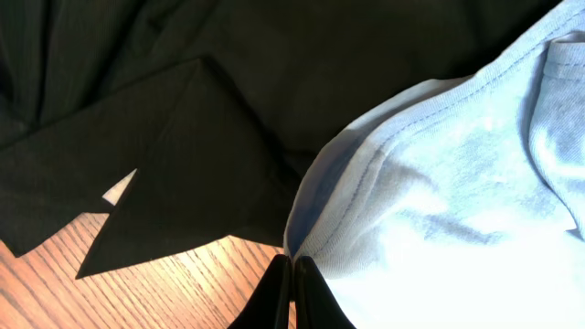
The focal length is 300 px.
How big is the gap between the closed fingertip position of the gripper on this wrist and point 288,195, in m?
0.070

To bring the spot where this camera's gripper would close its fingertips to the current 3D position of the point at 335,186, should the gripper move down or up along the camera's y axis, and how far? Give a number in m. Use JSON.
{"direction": "up", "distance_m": 0.023}

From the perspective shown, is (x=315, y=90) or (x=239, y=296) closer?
(x=315, y=90)

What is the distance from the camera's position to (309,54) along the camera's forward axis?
0.142m

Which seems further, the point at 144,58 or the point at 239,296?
the point at 239,296

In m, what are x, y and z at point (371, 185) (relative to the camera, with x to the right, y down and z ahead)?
(0.039, 0.010, 0.149)

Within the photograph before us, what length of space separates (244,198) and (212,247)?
0.048 metres

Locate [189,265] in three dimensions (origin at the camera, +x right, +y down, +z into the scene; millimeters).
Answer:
(-66, 64, 187)

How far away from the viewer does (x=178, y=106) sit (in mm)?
143

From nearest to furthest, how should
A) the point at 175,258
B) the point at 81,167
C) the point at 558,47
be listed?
the point at 558,47 < the point at 81,167 < the point at 175,258

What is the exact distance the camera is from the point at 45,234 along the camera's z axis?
0.171 meters

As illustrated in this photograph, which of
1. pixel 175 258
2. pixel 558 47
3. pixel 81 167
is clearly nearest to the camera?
pixel 558 47

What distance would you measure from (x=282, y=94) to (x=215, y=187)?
6.0 cm

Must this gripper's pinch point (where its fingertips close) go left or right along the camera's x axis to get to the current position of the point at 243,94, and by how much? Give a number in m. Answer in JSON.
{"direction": "left", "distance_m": 0.024}

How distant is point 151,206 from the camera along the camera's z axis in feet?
0.518

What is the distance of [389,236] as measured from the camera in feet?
0.503

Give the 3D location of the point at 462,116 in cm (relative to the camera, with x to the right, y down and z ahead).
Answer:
(8.5, -2.4, 14.8)

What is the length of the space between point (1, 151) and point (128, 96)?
2.99 inches

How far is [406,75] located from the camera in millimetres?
147

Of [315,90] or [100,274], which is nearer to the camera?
[315,90]

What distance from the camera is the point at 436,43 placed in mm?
143

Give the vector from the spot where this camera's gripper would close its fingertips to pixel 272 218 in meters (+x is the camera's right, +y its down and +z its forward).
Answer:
(-0.011, -0.004, 0.071)

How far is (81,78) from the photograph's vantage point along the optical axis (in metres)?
0.148

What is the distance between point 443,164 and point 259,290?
126 millimetres

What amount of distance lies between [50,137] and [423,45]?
0.630 ft

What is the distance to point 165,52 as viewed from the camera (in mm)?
142

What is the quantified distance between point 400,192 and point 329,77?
0.068 m
